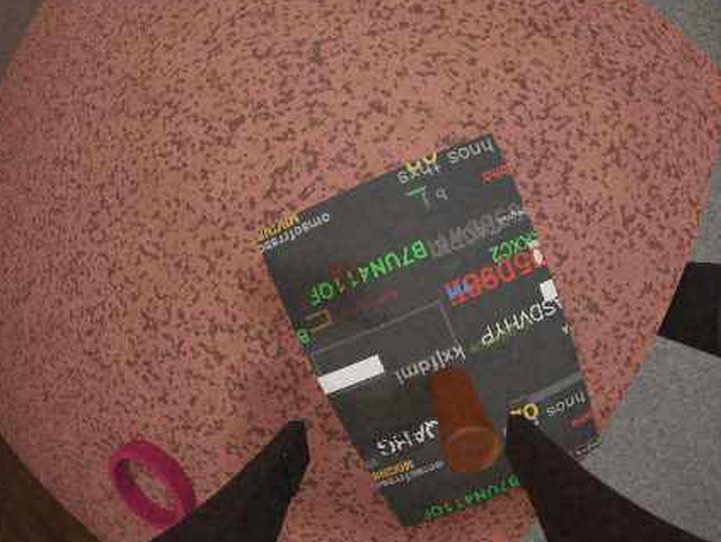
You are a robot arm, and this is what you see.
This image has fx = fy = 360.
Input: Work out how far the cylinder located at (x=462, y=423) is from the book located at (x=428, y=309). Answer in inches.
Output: Close to 3.3 in.
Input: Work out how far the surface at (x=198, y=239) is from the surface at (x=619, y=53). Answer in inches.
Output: Close to 14.4 in.
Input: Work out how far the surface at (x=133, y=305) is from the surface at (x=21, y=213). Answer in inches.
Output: Close to 9.0 in.
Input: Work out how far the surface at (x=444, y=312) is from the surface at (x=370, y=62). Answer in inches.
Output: Close to 7.1 in.
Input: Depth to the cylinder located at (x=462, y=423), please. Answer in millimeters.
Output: About 131 mm.
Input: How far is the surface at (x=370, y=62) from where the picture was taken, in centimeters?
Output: Around 22.7 cm.
